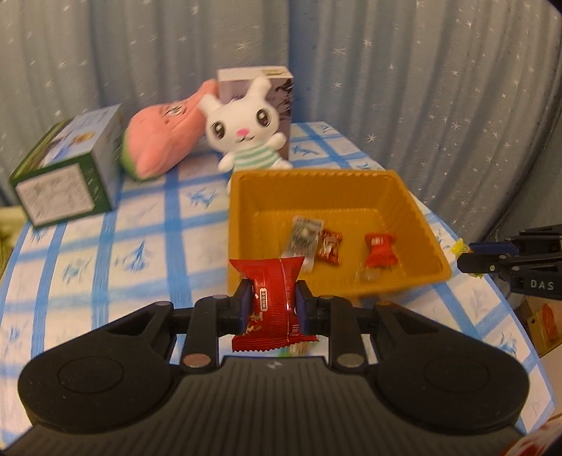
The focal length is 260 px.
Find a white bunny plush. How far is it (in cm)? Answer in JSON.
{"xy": [241, 128], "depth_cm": 39.3}
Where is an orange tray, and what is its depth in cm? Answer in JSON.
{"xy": [355, 203], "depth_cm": 42.6}
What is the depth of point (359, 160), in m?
0.56
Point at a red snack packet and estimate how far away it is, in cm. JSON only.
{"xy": [272, 328], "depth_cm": 13.3}
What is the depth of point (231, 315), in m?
0.10
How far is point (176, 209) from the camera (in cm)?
42.3
